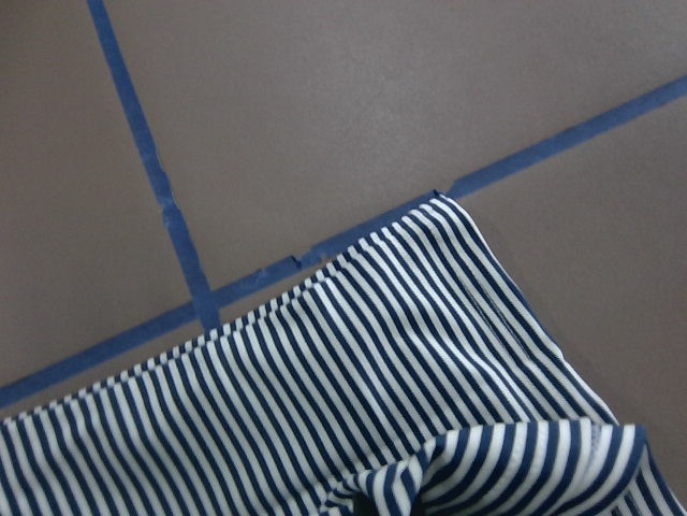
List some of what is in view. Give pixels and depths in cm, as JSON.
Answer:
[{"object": "flat shirt", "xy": [354, 387], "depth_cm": 21.6}]

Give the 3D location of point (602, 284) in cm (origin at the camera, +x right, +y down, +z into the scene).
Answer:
(11.9, 1.3, 22.8)

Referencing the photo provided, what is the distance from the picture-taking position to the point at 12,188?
0.905ft

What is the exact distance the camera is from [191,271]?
0.248 metres

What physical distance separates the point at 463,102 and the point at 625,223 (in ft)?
0.337

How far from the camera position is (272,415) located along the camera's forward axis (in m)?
0.216

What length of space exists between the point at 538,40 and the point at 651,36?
0.202 feet

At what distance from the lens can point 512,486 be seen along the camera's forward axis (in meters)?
0.183

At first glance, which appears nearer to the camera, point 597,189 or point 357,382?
point 357,382

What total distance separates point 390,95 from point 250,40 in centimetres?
9.4

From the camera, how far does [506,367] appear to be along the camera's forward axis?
216 mm

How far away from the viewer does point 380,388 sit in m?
0.215

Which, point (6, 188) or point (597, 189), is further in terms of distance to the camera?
point (6, 188)

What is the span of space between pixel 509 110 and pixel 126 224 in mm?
212

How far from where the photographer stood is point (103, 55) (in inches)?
12.03

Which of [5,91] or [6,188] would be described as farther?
[5,91]

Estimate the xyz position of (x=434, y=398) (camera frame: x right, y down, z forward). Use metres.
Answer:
(0.038, 0.061, 0.212)

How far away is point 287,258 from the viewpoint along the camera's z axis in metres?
0.246
